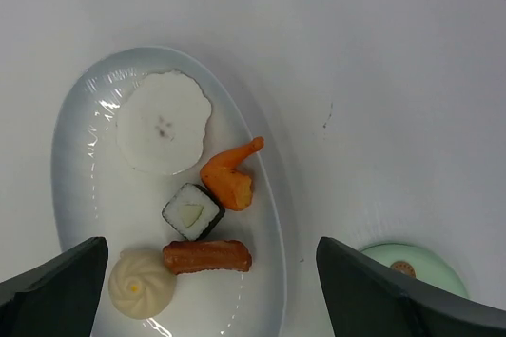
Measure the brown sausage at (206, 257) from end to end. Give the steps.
Physical size ≈ 7.4 cm
Edge pixels: (164, 258), (250, 256)
Size in the image = √((250 − 164)² + (258 − 256)²) = 86 px
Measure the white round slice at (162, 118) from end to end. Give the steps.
Physical size ≈ 9.2 cm
Edge pixels: (151, 172), (173, 71)
Size in the image = √((173 − 151)² + (172 − 71)²) = 103 px
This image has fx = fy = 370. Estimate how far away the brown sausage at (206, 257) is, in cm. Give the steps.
Distance from the camera = focal length × physical size / size in the image = 370 × 7.4 / 86 = 31.8 cm
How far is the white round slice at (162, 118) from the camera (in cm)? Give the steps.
Distance from the camera = focal length × physical size / size in the image = 370 × 9.2 / 103 = 33.0 cm
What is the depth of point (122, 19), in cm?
37.1
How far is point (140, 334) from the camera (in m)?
0.343
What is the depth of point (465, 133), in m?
0.314
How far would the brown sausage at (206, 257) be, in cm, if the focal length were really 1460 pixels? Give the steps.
Distance from the camera = focal length × physical size / size in the image = 1460 × 7.4 / 86 = 125.6 cm
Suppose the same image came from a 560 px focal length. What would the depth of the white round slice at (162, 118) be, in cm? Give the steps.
Distance from the camera = focal length × physical size / size in the image = 560 × 9.2 / 103 = 50.0 cm
